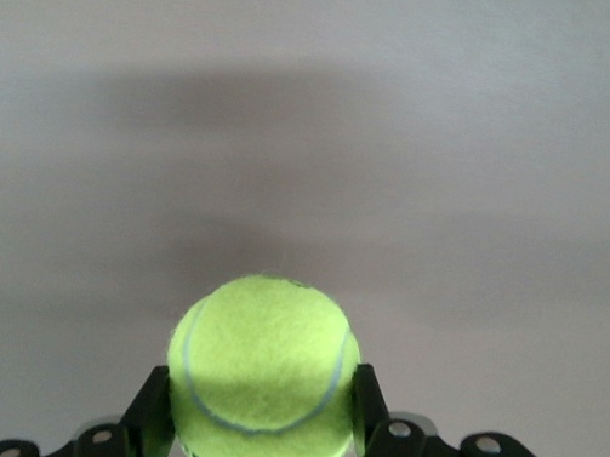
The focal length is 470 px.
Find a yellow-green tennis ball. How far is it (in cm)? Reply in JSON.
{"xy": [262, 356], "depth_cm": 13.2}
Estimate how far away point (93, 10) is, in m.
0.249
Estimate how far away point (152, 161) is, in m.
0.269
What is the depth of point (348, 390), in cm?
13.9
